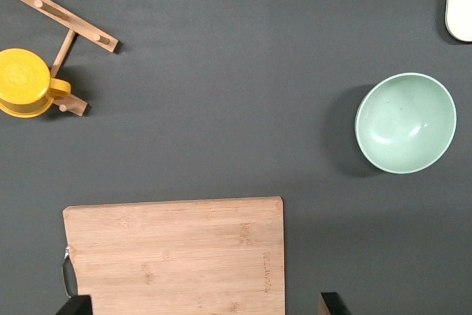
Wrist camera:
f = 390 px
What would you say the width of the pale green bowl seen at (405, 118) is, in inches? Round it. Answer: 5
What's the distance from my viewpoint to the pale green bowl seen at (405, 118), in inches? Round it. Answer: 22
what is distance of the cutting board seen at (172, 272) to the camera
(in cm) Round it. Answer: 60
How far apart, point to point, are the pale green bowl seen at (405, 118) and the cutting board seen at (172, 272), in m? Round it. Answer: 0.41
